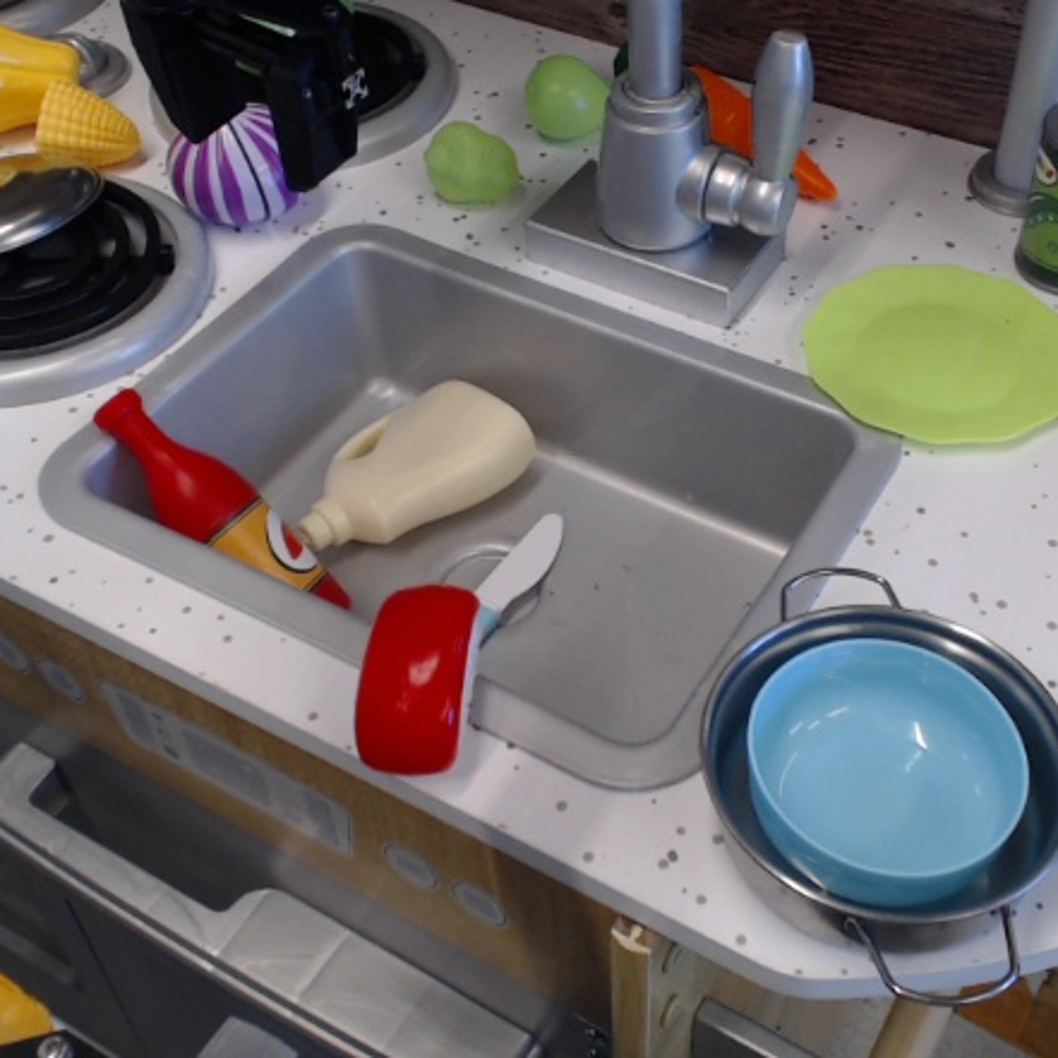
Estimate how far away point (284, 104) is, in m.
0.456
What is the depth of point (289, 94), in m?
0.451
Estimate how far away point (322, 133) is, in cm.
48.1
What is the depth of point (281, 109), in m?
0.459
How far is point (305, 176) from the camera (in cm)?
47.9
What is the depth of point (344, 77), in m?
0.450
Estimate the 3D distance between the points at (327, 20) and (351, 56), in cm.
2.5
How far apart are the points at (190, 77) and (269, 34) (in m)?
0.048
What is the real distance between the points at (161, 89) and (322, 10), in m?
0.085
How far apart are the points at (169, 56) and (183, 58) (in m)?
0.009
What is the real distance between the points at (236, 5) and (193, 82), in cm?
6.4
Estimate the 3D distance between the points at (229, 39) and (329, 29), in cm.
5.1
